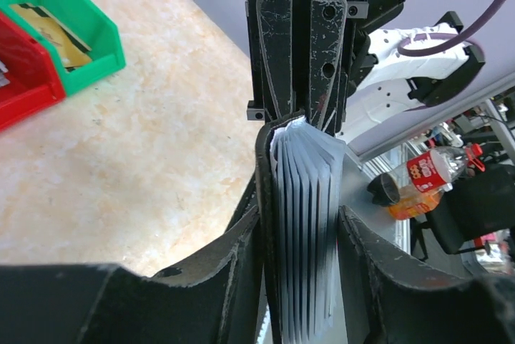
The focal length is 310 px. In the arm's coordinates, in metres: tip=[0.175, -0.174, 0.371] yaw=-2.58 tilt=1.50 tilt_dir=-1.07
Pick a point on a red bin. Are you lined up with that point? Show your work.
Red bin: pixel (33, 92)
Going straight down, the gripper lands at: (106, 315)
Offset right in the picture ~ -0.174 m
Offset up in the picture ~ 0.229 m
Picture right, in the arm's axes = (cos(yaw), sin(yaw)) = (cos(-2.58), sin(-2.58)) = (-0.846, -0.533)
Picture up, in the arm's axes = (-sin(yaw), cos(yaw)) = (0.533, -0.846)
Move = offset right * picture right + offset up * picture up = -0.174 * (-0.846, -0.533) + 0.229 * (0.533, -0.846) = (0.269, -0.101) m
Target = tip + move = (0.175, -0.174) + (0.269, -0.101) = (0.444, -0.275) m
Distance to move = sqrt(0.269**2 + (-0.101)**2) = 0.287 m
Lined up (within 0.02 m)? 0.287 >= 0.02, so no
